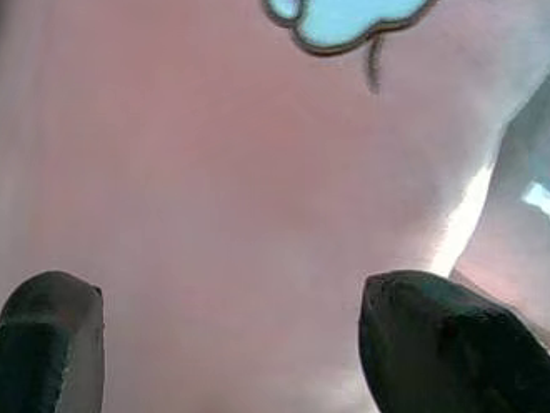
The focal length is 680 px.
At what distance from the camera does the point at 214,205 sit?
225 mm

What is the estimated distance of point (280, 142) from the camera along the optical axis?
21.6 cm

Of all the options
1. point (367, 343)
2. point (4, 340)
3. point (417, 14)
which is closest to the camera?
point (4, 340)

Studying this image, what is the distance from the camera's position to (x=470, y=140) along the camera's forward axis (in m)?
0.20

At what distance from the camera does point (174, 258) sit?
0.762ft

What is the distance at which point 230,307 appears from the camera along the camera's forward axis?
0.762 ft

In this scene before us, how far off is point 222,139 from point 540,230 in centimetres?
21.0

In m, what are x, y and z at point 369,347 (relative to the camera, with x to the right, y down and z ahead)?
(0.015, 0.023, 0.111)

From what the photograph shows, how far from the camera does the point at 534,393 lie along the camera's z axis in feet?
0.23

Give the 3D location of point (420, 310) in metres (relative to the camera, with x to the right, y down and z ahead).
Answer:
(0.018, 0.013, 0.087)

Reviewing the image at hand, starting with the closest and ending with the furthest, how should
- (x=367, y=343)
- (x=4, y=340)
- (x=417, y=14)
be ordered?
(x=4, y=340), (x=367, y=343), (x=417, y=14)

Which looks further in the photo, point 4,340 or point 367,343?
point 367,343

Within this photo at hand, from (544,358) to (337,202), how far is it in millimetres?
143

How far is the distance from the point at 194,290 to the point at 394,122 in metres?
0.09

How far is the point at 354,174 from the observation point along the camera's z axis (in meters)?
0.21

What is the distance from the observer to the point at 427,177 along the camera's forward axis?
20.9 centimetres

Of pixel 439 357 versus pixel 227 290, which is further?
pixel 227 290

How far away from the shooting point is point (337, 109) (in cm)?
21.0

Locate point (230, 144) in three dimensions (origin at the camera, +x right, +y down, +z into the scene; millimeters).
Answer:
(-15, -20, 220)

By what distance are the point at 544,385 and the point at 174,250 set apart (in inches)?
6.80

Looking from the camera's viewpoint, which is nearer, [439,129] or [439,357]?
[439,357]

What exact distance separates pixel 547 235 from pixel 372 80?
0.649 ft

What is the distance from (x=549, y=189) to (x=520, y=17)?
0.594ft
